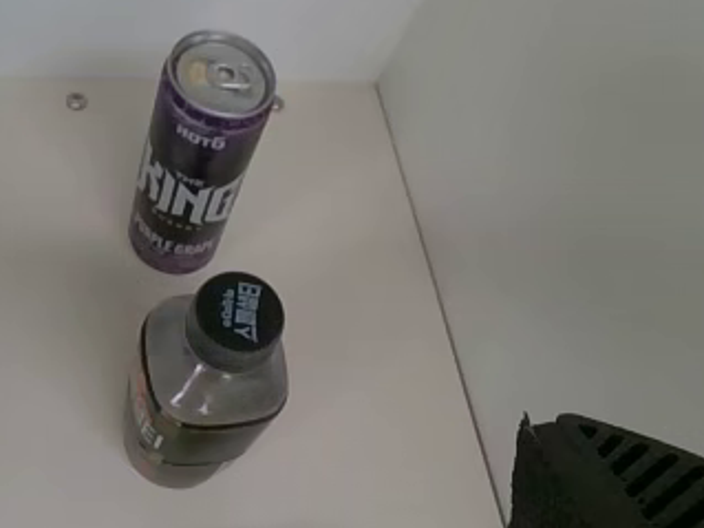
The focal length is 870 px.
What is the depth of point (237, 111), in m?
0.419
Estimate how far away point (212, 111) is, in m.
0.416
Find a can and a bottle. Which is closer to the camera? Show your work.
Can: at (217, 80), depth ≈ 42.2 cm
Bottle: at (206, 389), depth ≈ 38.0 cm
Compare the depths: 38.0 < 42.2
Closer to the camera: bottle
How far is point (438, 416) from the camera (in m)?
0.560
